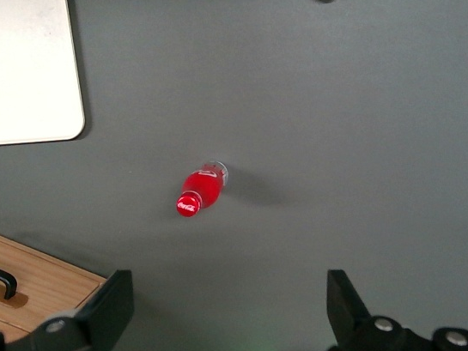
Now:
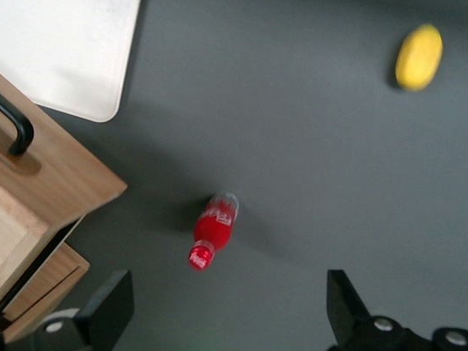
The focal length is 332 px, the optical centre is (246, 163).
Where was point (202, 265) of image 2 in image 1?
[191, 210]
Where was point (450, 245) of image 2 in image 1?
[444, 128]
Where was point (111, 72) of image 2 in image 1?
[67, 89]
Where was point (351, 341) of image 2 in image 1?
on the gripper
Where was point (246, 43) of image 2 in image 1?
[174, 14]
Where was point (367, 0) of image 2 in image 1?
out of view
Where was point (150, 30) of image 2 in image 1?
[87, 37]
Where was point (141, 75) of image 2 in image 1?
[94, 81]
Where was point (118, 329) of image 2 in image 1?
on the gripper
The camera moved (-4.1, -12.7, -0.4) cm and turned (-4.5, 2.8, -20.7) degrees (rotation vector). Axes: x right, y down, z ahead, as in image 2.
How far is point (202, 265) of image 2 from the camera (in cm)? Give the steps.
Match in image 1: (191, 210)
Lens distortion: small
Without the rotation = (191, 210) rotated by (4.5, -2.8, 20.7) degrees = (166, 159)
Disparity in y = 159 - 265 = -106 px
Pixels from centre = 159 - 163 = -4 px
Depth = (focal length * move down - pixels from centre * move ahead) / disparity = (332 * (-12.7) - (-4) * (-0.4)) / (-106) = (-4216.4 - 1.6) / (-106) = -4218 / (-106) = 39.8 cm
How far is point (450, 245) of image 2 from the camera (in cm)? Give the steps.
Match in image 1: (444, 128)
Lens distortion: small
Without the rotation = (444, 128) rotated by (4.5, -2.8, 20.7) degrees = (428, 171)
Disparity in y = 171 - 245 = -74 px
Pixels from centre = 171 - 163 = 8 px
Depth = (focal length * move down - pixels from centre * move ahead) / disparity = (332 * (-12.7) - 8 * (-0.4)) / (-74) = (-4216.4 - (-3.2)) / (-74) = -4213.2 / (-74) = 56.9 cm
